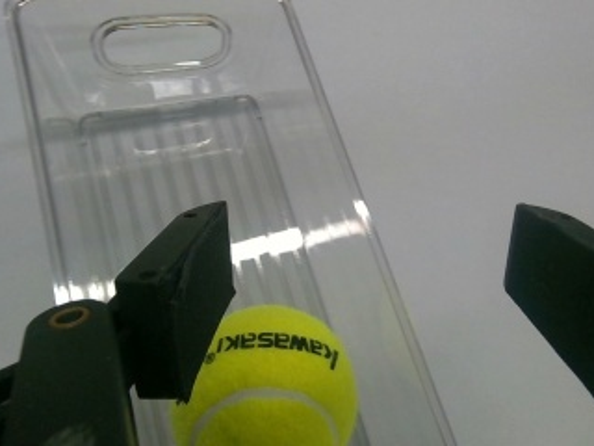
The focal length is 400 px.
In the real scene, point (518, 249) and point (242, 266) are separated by 5.5in, point to point.
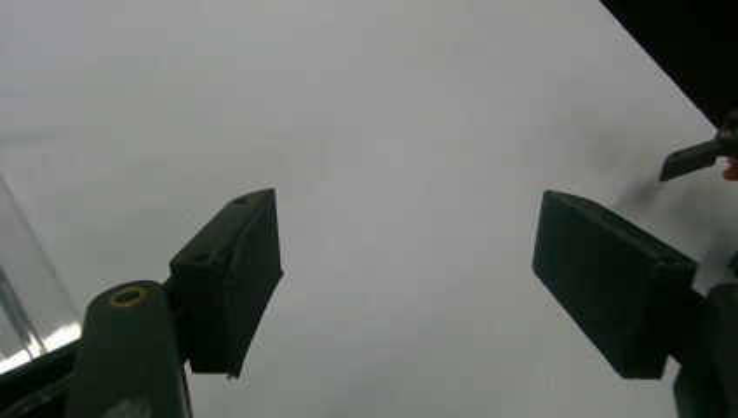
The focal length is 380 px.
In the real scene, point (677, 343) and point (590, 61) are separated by 15.8in, point to point.
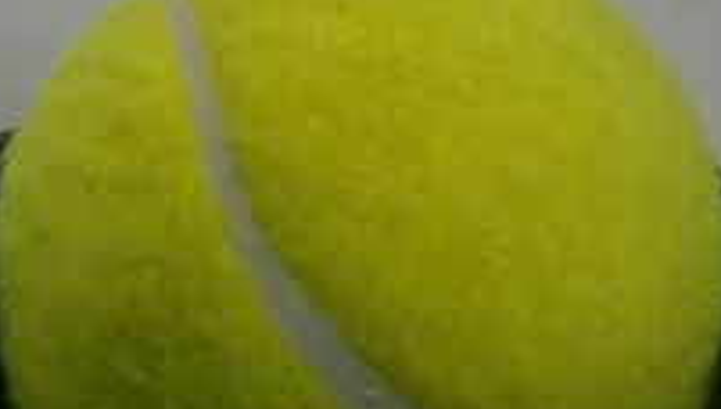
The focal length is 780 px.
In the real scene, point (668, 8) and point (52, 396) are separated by 6.5in, point to point.
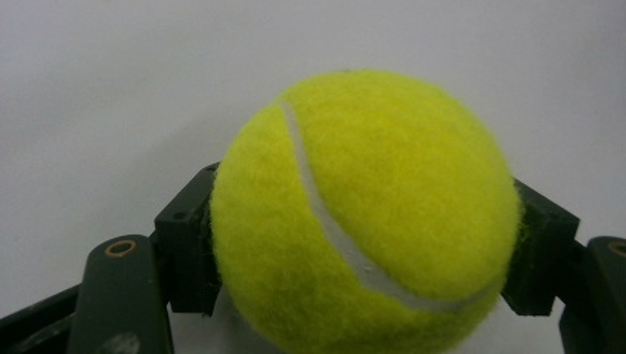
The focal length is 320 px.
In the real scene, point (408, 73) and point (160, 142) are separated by 4.1in, point to point.
